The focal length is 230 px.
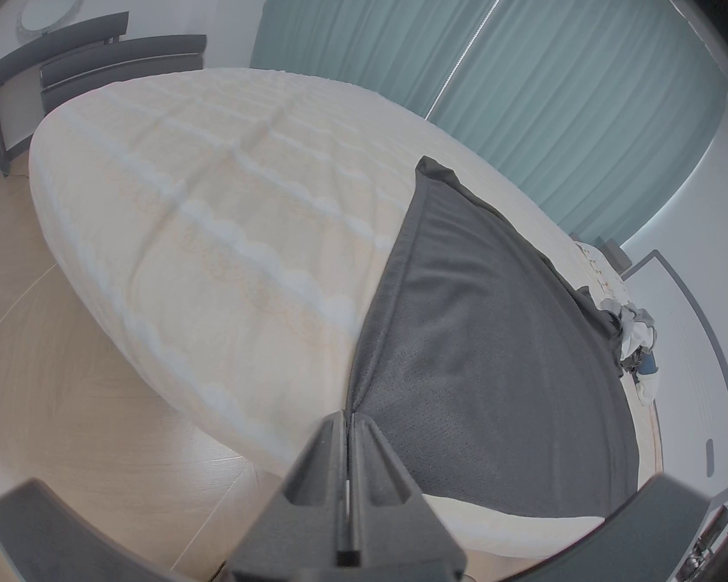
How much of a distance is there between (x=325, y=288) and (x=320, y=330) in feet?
0.09

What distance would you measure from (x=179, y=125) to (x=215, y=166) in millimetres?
109

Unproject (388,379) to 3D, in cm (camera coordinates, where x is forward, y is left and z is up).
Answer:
(11.2, -1.3, -4.6)

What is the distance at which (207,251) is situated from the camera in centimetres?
10.7

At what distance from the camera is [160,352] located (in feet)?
0.28

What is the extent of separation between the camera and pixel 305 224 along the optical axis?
0.15 meters

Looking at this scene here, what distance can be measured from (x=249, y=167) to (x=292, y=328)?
0.15 m

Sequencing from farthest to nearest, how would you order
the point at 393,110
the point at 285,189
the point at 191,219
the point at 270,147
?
the point at 393,110 → the point at 270,147 → the point at 285,189 → the point at 191,219

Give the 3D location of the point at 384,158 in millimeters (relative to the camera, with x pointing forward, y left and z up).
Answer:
(299, -31, 190)

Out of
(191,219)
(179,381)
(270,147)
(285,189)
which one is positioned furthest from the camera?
(270,147)

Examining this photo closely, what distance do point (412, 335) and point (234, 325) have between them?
99 millimetres

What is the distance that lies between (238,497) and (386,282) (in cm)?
49.2

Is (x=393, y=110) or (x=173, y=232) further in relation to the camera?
(x=393, y=110)

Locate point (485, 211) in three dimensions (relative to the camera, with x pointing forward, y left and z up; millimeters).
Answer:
(313, -183, 121)

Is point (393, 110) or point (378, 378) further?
point (393, 110)

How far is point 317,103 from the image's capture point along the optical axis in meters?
0.38

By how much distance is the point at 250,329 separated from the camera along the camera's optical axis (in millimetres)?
98

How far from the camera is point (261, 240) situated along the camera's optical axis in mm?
127

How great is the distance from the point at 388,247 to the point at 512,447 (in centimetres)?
17.4

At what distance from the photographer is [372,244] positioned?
167mm

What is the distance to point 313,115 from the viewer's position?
311 mm

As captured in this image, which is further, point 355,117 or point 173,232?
point 355,117

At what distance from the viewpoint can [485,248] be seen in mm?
247
